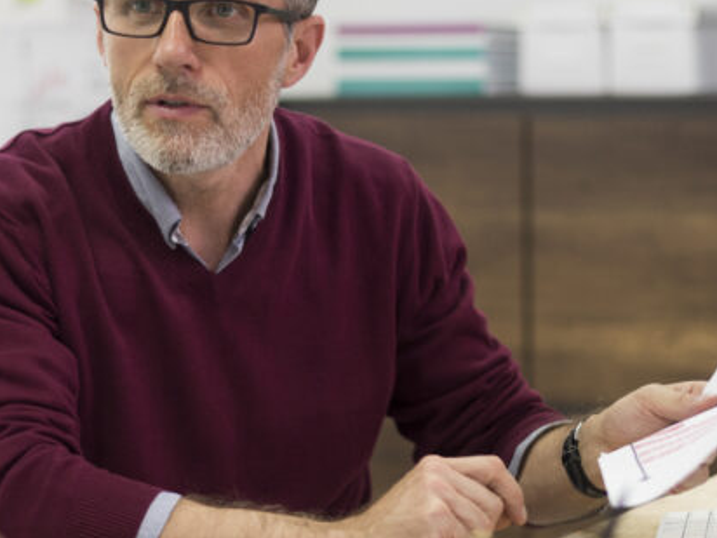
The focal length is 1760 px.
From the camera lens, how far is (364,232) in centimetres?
216

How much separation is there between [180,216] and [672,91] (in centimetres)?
187

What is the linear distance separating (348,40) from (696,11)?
85cm

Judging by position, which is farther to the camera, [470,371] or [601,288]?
[601,288]

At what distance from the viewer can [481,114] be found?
145 inches

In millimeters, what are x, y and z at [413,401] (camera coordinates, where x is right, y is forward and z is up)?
(69, 2233, -168)

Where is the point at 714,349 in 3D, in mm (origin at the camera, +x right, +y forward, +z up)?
(698, 3487, -158)

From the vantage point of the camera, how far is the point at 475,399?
219 centimetres

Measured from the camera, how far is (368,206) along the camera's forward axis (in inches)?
85.6

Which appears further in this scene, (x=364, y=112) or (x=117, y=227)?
(x=364, y=112)

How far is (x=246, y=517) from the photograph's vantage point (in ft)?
5.47

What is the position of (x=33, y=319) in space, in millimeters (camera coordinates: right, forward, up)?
(-341, 1841, -53)

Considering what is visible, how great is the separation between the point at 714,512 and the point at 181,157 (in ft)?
2.28

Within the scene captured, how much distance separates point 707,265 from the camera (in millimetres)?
3494

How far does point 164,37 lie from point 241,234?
0.78ft

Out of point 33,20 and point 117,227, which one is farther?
point 33,20

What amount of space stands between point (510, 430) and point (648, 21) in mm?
1697

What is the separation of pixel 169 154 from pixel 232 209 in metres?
0.14

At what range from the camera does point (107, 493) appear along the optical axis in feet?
5.50

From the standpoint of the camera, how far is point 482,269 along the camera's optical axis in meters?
3.69

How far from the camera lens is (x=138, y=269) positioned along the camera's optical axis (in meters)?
1.95
